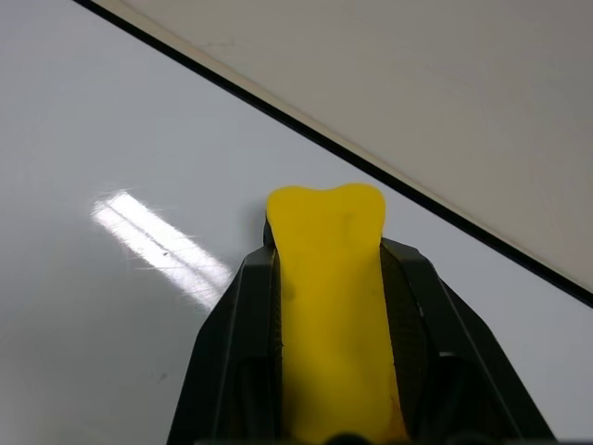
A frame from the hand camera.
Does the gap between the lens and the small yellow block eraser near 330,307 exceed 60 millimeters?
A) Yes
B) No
A
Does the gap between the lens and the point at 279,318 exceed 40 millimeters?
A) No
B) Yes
B
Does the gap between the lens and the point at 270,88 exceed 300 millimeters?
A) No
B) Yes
A
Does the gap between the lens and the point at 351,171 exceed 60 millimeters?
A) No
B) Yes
B
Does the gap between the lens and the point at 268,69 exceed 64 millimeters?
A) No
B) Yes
B
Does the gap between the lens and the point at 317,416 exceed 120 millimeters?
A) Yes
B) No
B
